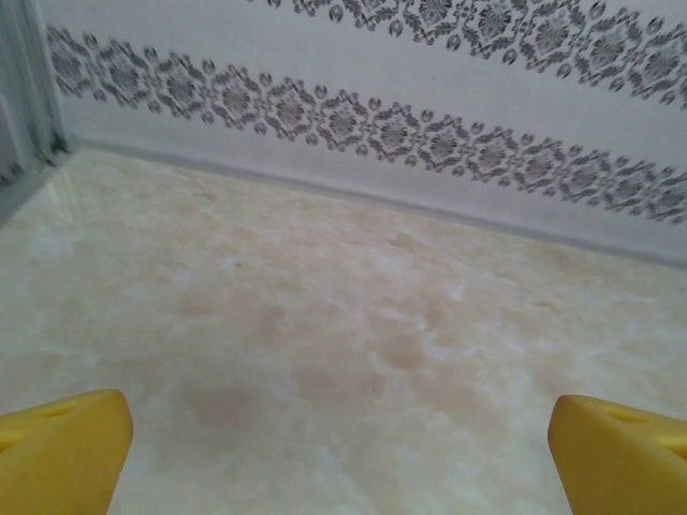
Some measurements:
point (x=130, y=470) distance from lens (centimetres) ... 24.2
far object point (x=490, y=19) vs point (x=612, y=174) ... point (x=612, y=174)
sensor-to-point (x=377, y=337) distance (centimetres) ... 35.2
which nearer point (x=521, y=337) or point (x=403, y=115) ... point (x=521, y=337)
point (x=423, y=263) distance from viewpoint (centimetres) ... 43.5
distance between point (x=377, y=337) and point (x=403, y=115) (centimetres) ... 25.5
